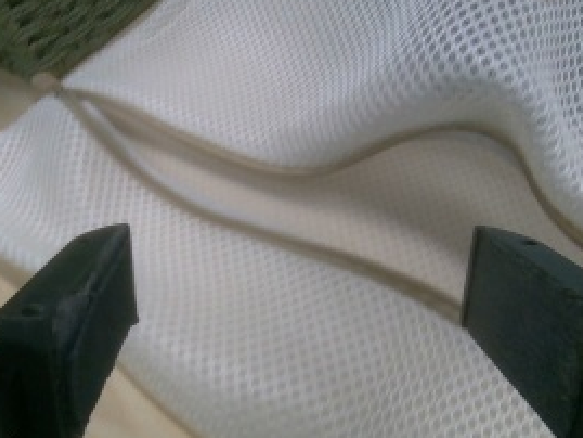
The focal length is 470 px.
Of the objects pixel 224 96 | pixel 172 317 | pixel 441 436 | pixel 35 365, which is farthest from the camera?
pixel 224 96

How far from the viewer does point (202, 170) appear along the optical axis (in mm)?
202

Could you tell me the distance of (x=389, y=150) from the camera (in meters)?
0.20

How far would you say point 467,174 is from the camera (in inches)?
7.61

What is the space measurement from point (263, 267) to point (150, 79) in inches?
4.70

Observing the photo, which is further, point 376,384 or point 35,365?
point 376,384

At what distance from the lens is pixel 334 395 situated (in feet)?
0.49

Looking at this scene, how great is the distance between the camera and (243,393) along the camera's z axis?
0.15 metres

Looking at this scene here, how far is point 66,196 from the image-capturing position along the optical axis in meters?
0.19

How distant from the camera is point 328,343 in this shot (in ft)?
0.52

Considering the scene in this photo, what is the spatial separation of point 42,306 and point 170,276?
0.11 meters

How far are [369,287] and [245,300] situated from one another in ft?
0.14

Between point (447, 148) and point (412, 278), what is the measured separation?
6.2cm

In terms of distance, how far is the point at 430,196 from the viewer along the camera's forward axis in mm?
191

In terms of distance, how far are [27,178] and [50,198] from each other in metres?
0.02

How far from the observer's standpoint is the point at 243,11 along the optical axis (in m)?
0.25

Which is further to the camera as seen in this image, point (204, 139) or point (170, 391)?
point (204, 139)

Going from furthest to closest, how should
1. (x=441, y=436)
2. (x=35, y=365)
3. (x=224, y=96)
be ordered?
(x=224, y=96), (x=441, y=436), (x=35, y=365)

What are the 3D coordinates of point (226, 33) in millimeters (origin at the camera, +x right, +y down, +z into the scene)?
(-34, -97, 245)

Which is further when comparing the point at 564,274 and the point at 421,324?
the point at 421,324

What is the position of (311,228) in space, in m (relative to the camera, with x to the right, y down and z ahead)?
(0.007, 0.004, 0.184)

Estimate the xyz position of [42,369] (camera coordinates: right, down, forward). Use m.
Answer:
(-0.034, 0.021, 0.062)

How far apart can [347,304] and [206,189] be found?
0.249ft
